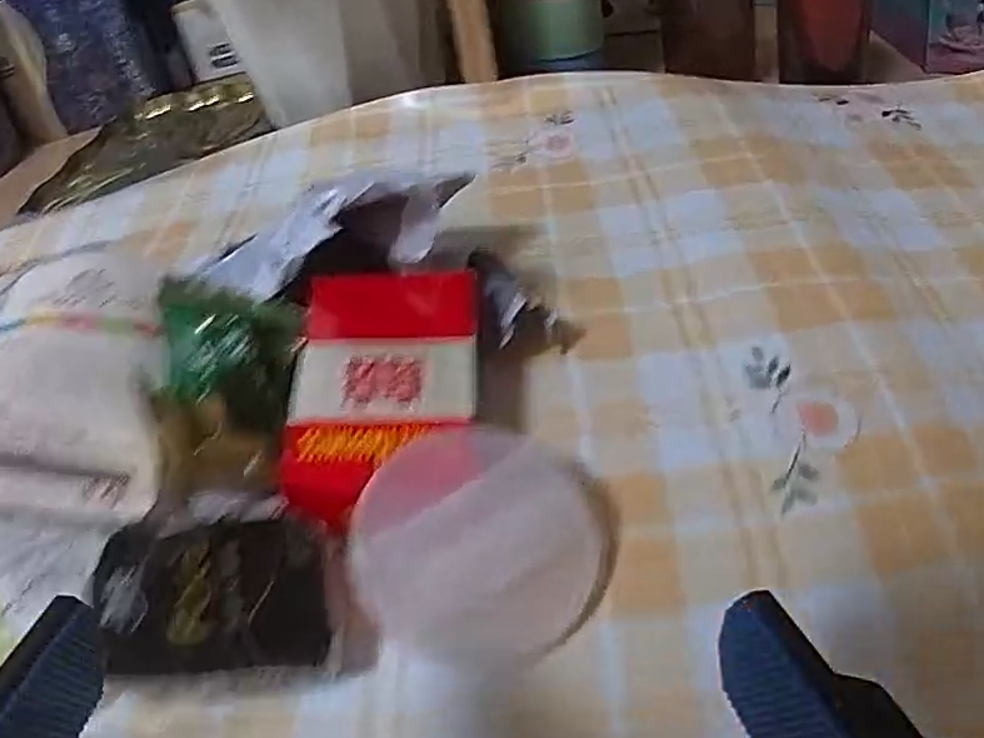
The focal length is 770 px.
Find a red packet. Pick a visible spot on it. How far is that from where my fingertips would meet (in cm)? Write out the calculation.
Where the fingertips would meet: pixel (421, 603), depth ≈ 12.9 cm
Red packet: pixel (389, 348), depth ≈ 24.3 cm
Ahead = object depth - fingertip depth = 24.3 - 12.9 = 11.4 cm
Right of the fingertips ≈ -0.9 cm
Down from the fingertips ≈ -5.0 cm
Straight-line distance = √(ahead² + right² + down²) = √(11.4² + (-0.9)² + (-5.0)²) = 12.5 cm
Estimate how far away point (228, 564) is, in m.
0.193
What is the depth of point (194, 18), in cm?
66.2
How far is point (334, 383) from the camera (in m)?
0.236
